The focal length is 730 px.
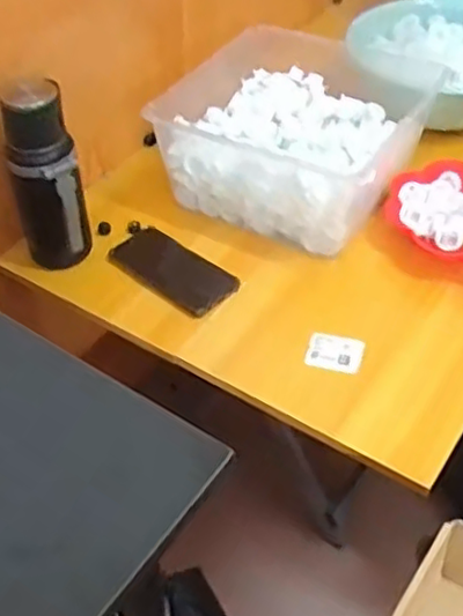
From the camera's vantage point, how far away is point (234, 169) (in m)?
0.910

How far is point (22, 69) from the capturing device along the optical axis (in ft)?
2.748

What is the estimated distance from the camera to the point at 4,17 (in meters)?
0.778

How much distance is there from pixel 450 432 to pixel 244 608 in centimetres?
52.7

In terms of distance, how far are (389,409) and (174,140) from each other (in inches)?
17.29

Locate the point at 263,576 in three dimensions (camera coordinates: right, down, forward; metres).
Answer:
(0.047, 0.403, 1.094)

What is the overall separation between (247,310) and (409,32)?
0.597 meters

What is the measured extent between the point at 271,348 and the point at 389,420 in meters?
0.152

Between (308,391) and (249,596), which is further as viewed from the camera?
(249,596)

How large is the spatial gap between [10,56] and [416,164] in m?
0.553

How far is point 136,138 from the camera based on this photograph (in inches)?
43.30

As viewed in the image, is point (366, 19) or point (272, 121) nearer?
point (272, 121)

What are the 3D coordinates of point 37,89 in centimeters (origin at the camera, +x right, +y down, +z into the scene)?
(-21.3, -24.0, 79.7)

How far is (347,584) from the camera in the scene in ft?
3.649

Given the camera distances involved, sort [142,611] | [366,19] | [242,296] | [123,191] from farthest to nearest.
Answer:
[366,19], [123,191], [242,296], [142,611]

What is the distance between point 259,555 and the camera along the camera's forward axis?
42.91 inches

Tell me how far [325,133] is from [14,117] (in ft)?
1.481

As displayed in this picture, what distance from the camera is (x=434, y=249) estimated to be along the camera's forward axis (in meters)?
0.917

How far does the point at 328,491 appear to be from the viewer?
110.9 centimetres

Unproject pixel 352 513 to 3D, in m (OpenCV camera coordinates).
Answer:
(0.183, 0.313, 1.117)

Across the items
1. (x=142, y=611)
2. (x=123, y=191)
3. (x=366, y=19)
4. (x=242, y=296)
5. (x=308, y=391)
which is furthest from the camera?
(x=366, y=19)

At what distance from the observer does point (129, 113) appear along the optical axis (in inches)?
41.79

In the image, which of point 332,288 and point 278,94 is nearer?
point 332,288
